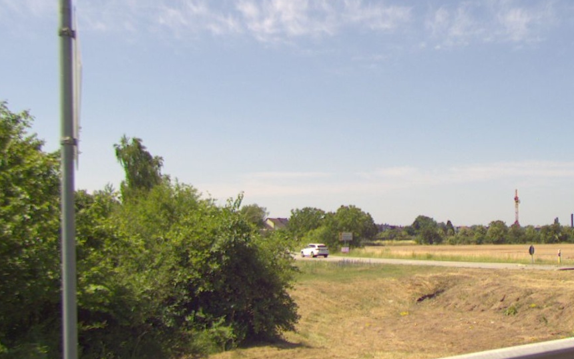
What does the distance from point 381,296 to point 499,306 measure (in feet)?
22.7

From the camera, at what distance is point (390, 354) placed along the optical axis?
71.7 feet

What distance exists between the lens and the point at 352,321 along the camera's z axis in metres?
28.9

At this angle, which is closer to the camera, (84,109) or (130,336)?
(84,109)

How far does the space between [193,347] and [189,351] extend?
0.12 metres

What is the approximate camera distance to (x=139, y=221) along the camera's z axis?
16147mm

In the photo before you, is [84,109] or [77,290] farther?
[77,290]

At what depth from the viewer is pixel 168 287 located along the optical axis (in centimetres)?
1512

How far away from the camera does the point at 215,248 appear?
15201mm

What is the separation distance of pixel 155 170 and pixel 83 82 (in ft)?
167

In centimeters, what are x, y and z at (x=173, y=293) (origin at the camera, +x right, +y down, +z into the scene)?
(-248, 246, 1504)

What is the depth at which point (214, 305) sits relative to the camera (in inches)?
596

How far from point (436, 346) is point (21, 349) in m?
16.9

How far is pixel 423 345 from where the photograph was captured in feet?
77.2

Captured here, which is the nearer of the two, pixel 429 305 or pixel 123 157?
pixel 429 305

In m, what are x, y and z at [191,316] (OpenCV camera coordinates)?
(-2.06, 2.90, 14.73)

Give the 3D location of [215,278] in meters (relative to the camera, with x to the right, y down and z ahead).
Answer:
(-1.59, 2.16, 15.20)

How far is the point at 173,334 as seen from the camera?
14528 mm

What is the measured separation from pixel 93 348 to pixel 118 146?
144 feet

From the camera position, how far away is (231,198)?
1563 centimetres

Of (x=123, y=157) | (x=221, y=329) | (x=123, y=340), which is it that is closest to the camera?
(x=123, y=340)

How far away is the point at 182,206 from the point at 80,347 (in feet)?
17.5

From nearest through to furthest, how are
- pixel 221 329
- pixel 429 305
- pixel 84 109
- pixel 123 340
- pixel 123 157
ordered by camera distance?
pixel 84 109, pixel 123 340, pixel 221 329, pixel 429 305, pixel 123 157
